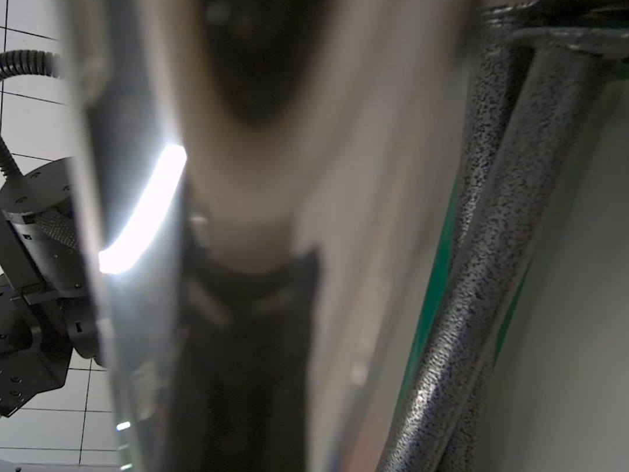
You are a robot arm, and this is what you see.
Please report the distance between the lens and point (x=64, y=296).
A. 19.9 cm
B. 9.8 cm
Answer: A. 19.9 cm
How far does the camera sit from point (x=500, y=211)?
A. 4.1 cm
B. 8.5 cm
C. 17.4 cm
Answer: C. 17.4 cm
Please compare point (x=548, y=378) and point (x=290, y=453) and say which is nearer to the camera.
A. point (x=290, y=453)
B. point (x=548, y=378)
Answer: A. point (x=290, y=453)
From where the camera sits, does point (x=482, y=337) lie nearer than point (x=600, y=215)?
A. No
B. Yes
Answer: B. Yes
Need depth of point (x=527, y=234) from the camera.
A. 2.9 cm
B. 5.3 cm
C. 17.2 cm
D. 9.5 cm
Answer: C. 17.2 cm
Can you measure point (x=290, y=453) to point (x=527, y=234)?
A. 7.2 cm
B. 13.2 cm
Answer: B. 13.2 cm
